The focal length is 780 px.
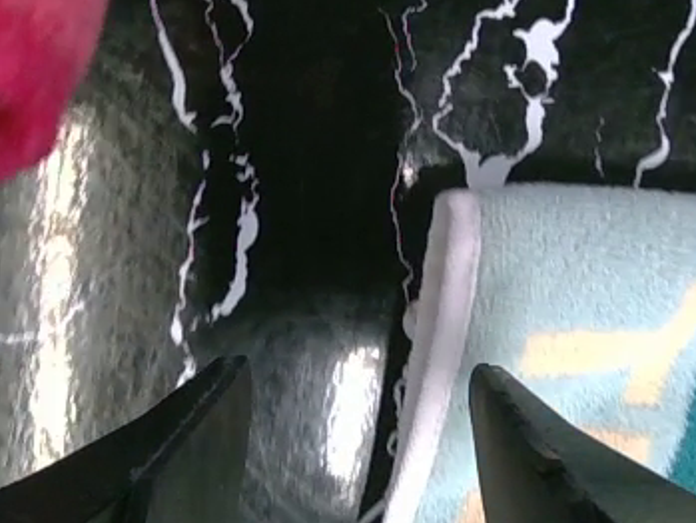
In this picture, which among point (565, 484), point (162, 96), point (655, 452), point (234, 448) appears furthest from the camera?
point (655, 452)

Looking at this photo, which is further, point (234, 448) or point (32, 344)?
point (32, 344)

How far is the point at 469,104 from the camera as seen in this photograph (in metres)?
0.161

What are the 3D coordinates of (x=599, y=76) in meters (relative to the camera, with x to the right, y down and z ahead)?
(0.053, -0.038, 0.162)

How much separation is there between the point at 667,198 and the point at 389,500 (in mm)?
92

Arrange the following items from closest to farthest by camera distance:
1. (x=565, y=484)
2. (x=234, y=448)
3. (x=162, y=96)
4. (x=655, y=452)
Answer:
(x=565, y=484) < (x=234, y=448) < (x=162, y=96) < (x=655, y=452)

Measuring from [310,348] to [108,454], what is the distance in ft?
0.272

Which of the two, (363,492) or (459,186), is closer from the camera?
(459,186)

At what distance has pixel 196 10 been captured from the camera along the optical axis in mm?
150

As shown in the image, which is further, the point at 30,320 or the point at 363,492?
the point at 363,492

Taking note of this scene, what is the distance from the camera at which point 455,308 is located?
0.162 metres

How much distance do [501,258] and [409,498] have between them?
0.194ft

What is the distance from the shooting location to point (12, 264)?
16.0 cm

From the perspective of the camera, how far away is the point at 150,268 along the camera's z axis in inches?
6.44

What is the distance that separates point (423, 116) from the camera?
0.160 meters

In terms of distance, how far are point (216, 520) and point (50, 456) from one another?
7.6 centimetres

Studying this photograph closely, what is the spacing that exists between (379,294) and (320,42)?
2.14 inches

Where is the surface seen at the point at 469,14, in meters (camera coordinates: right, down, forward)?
(0.024, -0.049, 0.155)

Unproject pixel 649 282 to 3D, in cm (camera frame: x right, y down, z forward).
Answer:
(6.4, 0.5, 16.4)

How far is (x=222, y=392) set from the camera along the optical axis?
0.388 ft

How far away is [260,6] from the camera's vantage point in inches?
5.93

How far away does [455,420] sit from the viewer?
172mm
